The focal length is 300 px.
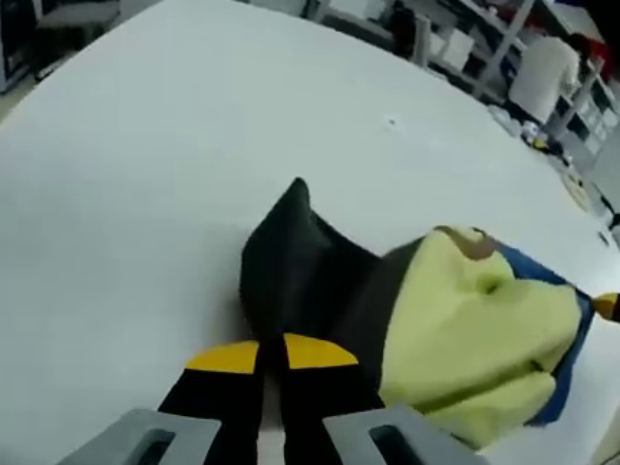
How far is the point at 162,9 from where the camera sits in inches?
18.93

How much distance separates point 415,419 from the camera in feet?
0.198

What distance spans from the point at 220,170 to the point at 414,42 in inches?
76.58

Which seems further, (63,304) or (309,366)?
(63,304)

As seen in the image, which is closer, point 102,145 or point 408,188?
point 102,145

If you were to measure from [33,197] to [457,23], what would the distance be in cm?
328.1

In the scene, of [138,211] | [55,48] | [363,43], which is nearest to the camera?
[138,211]

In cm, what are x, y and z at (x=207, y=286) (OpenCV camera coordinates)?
(-6.2, 3.4, 17.8)

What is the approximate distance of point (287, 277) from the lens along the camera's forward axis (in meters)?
0.132

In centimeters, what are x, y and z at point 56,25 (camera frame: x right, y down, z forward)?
(-127.6, -104.3, 86.3)

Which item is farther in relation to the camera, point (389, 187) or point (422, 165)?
point (422, 165)

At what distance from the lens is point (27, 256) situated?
5.09 inches

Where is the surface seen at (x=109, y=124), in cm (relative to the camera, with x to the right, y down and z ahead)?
(-18.2, -9.7, 22.2)

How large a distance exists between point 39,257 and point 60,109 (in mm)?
174

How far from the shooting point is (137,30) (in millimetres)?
367

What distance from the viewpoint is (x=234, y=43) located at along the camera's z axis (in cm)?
44.3

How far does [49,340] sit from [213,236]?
0.130 metres

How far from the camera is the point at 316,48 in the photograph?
590 millimetres

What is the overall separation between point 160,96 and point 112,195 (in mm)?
152

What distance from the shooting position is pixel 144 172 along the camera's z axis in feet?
0.683

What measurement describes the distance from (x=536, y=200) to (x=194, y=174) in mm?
723

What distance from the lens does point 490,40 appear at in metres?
2.276

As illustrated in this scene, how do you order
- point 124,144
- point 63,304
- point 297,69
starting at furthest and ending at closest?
point 297,69
point 124,144
point 63,304
